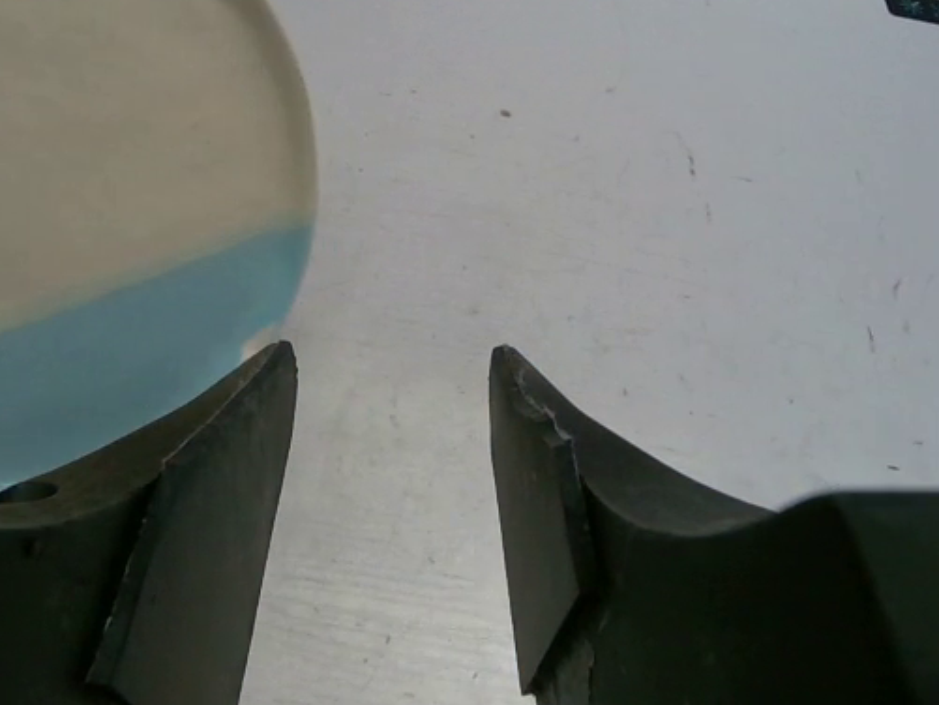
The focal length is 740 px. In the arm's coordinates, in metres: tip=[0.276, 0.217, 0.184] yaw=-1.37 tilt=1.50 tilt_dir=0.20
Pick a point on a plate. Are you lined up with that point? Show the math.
Plate: at (68, 154)
Where the gripper would land if lowered vertically: (367, 571)
Offset right in the picture ≈ -0.096 m
Offset up in the picture ≈ 0.083 m
Picture right, in the arm's axes = (cos(yaw), sin(yaw)) = (cos(-1.37), sin(-1.37)) = (0.199, -0.980)
Picture up, in the arm's axes = (-sin(yaw), cos(yaw)) = (0.980, 0.199)
Move = offset right · picture right + offset up · picture up = -0.096 · (0.199, -0.980) + 0.083 · (0.980, 0.199) = (0.062, 0.111) m
Target = tip + move = (0.276, 0.217) + (0.062, 0.111) = (0.338, 0.328) m
Length of the move = √(0.062² + 0.111²) = 0.127 m
Lined up (within 0.02 m)? 0.127 ≥ 0.02, so no
